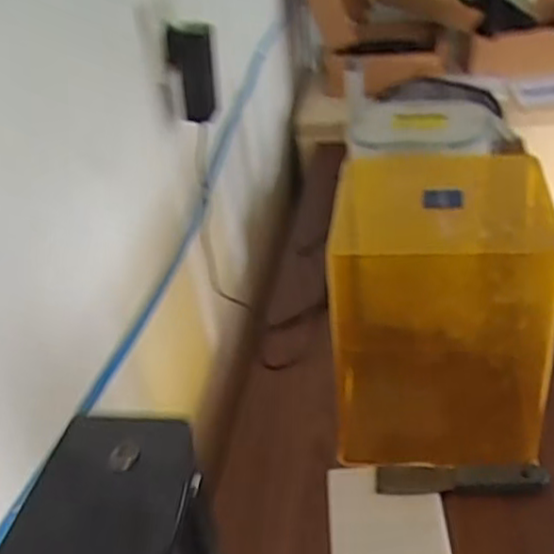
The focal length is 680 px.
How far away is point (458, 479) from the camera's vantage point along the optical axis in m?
0.703

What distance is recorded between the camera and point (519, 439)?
2.303 ft

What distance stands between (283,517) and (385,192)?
0.365 metres

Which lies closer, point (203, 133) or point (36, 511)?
point (36, 511)

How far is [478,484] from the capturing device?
701mm

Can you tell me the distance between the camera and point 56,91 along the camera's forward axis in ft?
1.976

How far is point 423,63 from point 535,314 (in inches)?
40.88

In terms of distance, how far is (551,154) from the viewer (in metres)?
1.475

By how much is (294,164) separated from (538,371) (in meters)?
0.811

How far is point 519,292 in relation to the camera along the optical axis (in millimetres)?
609

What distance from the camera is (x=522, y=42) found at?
5.201 ft

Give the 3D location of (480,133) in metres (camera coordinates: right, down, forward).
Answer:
(0.251, -0.175, 0.838)

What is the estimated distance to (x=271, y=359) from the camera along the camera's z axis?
3.011 ft

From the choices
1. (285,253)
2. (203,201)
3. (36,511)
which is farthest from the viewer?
(285,253)

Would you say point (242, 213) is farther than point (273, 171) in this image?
No

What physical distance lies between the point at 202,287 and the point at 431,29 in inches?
41.87

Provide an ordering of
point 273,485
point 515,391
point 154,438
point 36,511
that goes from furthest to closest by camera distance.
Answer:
1. point 273,485
2. point 515,391
3. point 154,438
4. point 36,511

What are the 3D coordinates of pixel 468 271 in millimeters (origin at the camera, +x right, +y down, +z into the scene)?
(172, -5, 601)

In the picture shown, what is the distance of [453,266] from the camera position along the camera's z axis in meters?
0.598

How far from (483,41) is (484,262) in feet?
3.613

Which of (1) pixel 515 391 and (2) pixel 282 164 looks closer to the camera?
(1) pixel 515 391

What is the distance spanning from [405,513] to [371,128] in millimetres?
457

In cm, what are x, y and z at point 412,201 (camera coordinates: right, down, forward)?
(13.7, -7.6, 69.1)
